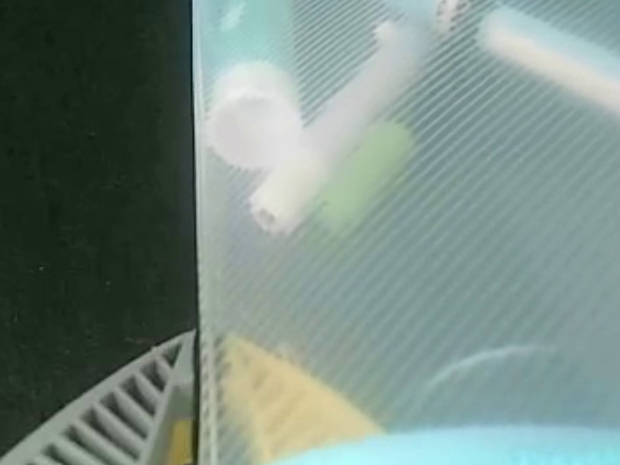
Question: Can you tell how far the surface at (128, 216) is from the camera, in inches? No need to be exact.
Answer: From the viewpoint of this photo, the surface at (128, 216) is 11 inches away.

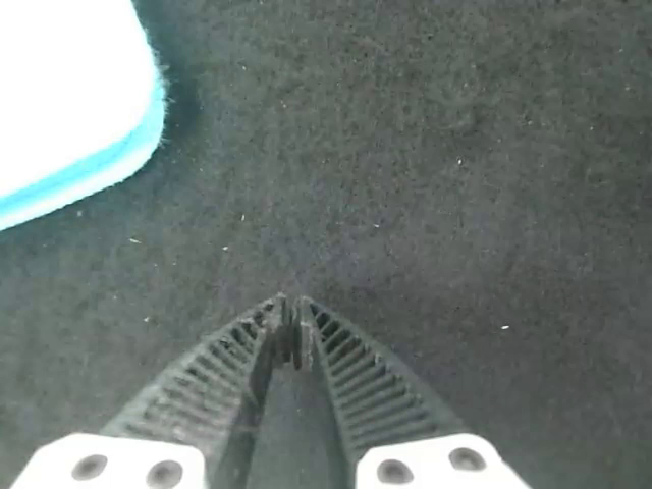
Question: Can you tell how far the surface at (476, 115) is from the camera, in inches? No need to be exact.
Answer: From the viewpoint of this photo, the surface at (476, 115) is 6 inches away.

